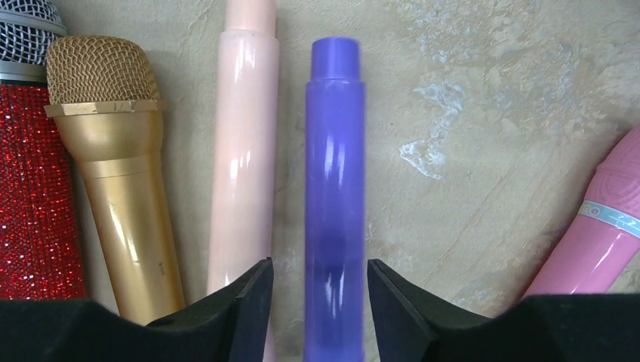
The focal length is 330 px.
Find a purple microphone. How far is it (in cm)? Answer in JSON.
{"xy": [334, 216], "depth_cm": 15.7}
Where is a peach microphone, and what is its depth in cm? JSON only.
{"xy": [247, 45], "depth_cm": 15.9}
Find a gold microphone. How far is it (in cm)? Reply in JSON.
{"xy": [107, 105], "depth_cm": 14.2}
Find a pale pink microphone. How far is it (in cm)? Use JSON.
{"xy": [596, 249], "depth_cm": 19.4}
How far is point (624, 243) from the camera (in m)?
0.189
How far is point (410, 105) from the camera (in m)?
0.198
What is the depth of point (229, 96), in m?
0.163
